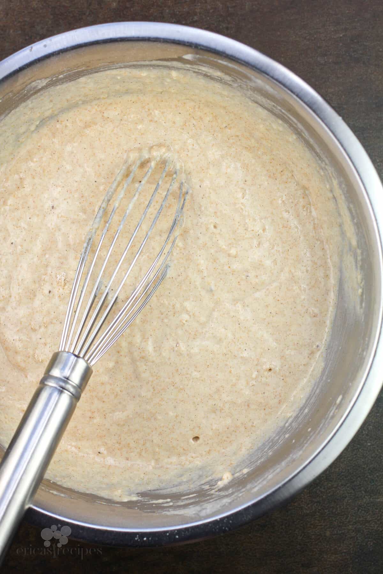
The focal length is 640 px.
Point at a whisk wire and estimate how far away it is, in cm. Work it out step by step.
Position in the image: (147, 281)
Edge pixels: (82, 356), (165, 153)
Span in the image = sqrt((165 - 82)^2 + (356 - 153)^2) = 219 px
True span: about 11.5 cm
Depth = focal length * true span / span in the image = 640 * 11.5 / 219 = 33.6 cm
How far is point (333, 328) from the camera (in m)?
0.35
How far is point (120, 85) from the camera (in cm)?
34.9
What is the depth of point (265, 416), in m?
0.35
